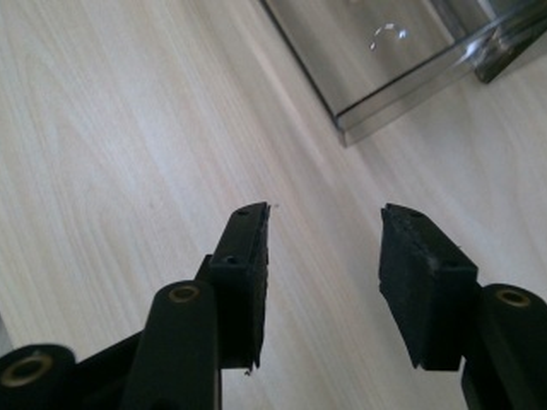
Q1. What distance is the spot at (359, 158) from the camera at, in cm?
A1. It's 18.1 cm away.

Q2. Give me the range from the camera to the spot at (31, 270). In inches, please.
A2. Approximately 7.6 in.

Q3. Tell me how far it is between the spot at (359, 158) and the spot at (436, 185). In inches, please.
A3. Best guess: 1.5 in.

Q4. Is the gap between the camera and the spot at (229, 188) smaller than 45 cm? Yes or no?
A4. Yes.

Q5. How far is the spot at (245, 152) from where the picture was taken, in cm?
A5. Maybe 18.7 cm.

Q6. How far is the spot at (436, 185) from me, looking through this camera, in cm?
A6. It's roughly 17.6 cm from the lens.

